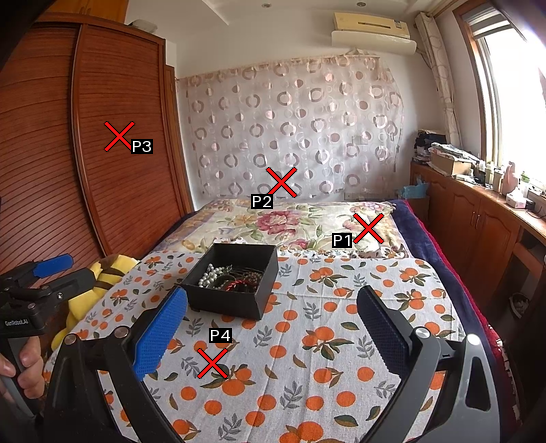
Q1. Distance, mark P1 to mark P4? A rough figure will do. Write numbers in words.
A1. One hundred three centimetres.

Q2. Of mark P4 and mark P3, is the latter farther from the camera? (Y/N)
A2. Y.

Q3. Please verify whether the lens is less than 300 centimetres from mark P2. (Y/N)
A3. Y.

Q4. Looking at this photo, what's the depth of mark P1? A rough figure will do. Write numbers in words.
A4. One hundred five centimetres.

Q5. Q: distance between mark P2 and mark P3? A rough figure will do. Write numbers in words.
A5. One hundred sixty-four centimetres.

